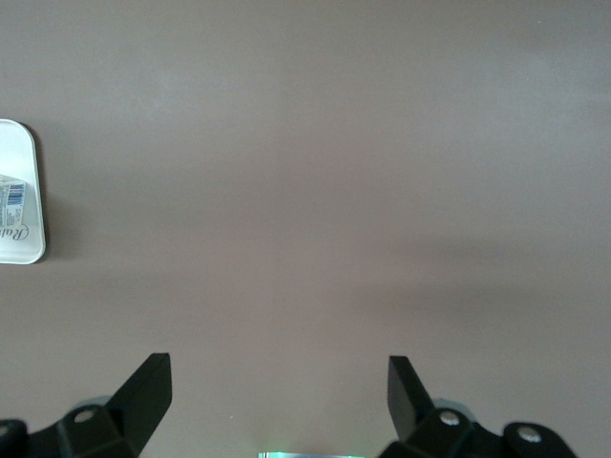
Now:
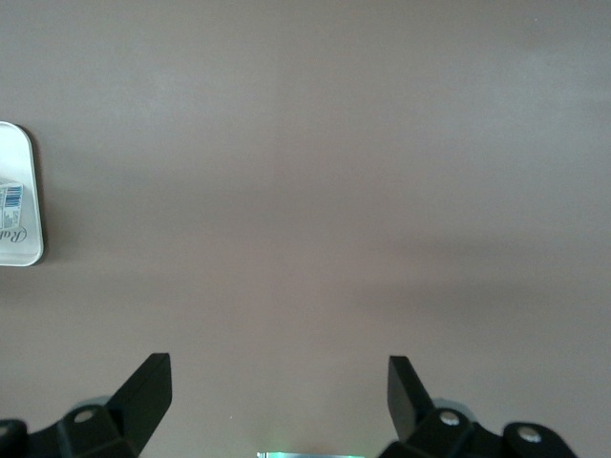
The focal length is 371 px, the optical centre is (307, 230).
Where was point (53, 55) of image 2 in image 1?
[57, 54]
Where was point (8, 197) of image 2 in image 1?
[10, 195]
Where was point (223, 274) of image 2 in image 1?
[225, 273]
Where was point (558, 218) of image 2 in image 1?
[560, 220]
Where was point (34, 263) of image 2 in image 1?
[36, 261]
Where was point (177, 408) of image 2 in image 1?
[177, 408]
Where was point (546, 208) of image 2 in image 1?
[548, 210]
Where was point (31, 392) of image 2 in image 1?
[32, 390]
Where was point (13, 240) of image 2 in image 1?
[15, 238]
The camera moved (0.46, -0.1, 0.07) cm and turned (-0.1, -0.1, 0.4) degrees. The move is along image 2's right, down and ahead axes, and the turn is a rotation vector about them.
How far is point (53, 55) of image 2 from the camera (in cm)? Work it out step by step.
Match in image 1: (57, 54)
Lens distortion: small
Without the rotation = (57, 54) rotated by (0.1, 0.1, -0.4) degrees = (57, 55)
Parallax in x = 57 - 53 = 4 px, too small to triangulate
Depth: about 52.2 cm
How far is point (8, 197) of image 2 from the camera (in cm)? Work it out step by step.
Match in image 1: (10, 195)
Lens distortion: small
Without the rotation = (10, 195) rotated by (0.1, 0.1, -0.4) degrees = (11, 196)
Parallax in x = 11 - 8 = 3 px, too small to triangulate
Depth: about 55.1 cm
